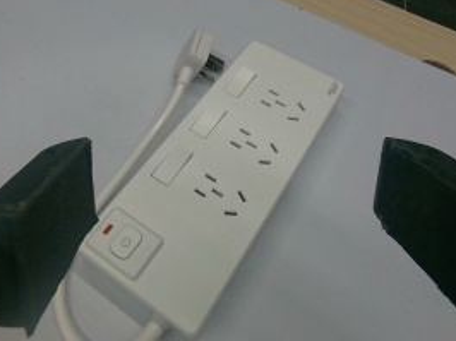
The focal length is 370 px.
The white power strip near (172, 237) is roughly 8.2 cm across.
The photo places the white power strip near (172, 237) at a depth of 22.0 cm.
